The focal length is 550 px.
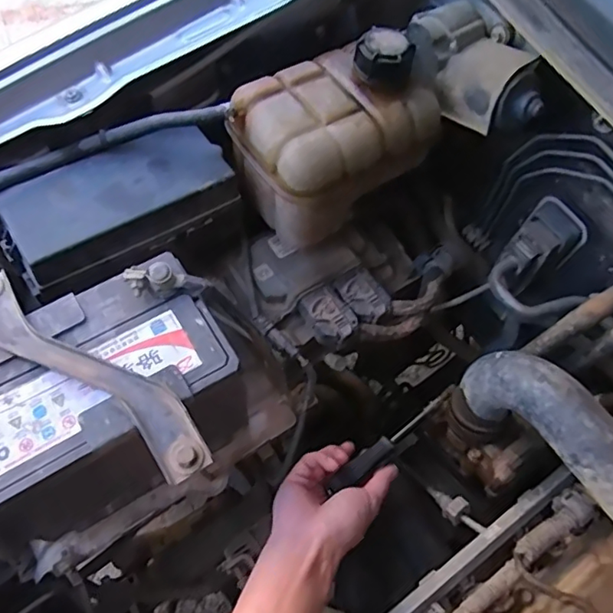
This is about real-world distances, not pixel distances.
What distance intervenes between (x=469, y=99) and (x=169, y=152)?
30.8 centimetres

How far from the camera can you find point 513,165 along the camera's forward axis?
2.029 ft

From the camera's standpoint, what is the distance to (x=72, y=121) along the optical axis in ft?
1.659

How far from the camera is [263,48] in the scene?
1.932ft

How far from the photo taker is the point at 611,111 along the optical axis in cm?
45.2

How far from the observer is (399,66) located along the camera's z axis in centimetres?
53.1

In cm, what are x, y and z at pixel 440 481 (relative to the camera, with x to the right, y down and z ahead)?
(15.4, 20.2, 63.5)

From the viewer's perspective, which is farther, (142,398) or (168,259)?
(168,259)

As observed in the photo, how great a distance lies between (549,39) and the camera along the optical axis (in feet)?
1.620

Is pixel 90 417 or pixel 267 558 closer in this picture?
pixel 90 417

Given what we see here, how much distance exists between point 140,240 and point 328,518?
0.306m

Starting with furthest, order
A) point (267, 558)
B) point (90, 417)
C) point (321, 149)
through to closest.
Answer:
point (321, 149) → point (267, 558) → point (90, 417)

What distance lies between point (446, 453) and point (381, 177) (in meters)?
0.325

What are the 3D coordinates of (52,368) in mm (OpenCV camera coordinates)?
(-190, 47, 412)

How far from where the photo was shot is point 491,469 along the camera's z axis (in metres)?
0.584

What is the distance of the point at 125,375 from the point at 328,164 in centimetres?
25.9

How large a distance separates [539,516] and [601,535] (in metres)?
0.067

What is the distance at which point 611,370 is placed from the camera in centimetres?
76.0

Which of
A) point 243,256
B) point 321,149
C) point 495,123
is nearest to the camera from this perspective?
point 321,149

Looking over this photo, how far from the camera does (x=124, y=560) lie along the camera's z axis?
844 millimetres

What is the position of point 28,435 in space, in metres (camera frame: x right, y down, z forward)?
(-0.198, 0.092, 0.393)

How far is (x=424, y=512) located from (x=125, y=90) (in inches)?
21.83

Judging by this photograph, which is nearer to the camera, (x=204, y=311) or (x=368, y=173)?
(x=204, y=311)
